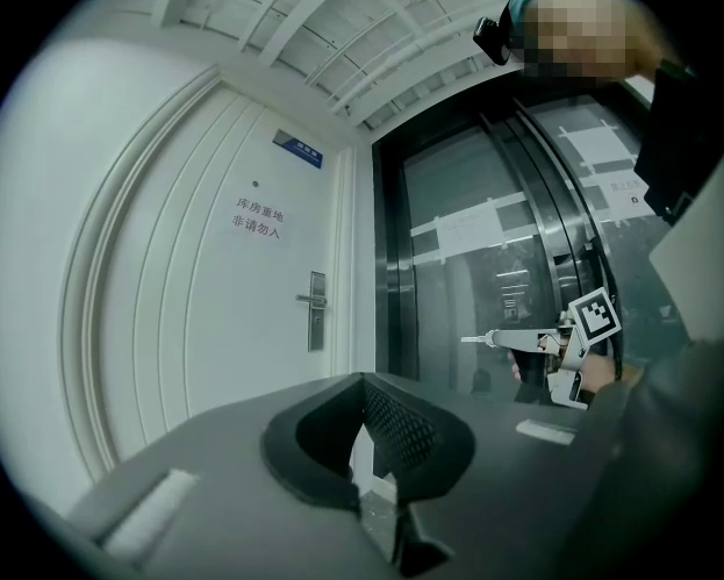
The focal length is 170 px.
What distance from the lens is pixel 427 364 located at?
32.68 inches

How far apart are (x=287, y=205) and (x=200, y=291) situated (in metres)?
0.477

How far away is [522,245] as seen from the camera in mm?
646

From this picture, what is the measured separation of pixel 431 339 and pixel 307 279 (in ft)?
2.196

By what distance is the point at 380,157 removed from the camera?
1148 mm

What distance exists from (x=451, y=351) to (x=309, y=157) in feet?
4.038

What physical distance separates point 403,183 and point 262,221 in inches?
37.94

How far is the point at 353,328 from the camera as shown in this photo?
2.602ft

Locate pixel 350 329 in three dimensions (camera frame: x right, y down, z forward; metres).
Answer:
(-0.052, 0.177, 0.767)

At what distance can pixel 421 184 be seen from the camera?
101.8cm

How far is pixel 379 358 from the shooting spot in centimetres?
88.7

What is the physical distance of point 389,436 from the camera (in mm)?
76

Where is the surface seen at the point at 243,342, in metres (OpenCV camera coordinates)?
(-0.390, 0.173, 0.502)

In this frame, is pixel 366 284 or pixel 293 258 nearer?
pixel 293 258

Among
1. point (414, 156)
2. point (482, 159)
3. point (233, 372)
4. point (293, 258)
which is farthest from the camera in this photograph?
point (414, 156)

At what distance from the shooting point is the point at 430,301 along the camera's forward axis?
0.879 meters

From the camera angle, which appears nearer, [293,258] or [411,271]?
[293,258]

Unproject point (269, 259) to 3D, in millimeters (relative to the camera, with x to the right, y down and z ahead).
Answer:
(-344, -112, 600)

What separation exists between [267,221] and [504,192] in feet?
3.822

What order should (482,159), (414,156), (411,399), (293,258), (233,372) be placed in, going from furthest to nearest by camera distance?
(414,156) > (482,159) > (293,258) > (233,372) > (411,399)

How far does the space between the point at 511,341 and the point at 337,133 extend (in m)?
1.389

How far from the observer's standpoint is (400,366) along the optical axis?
90.7 centimetres

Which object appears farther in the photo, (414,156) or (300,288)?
(414,156)
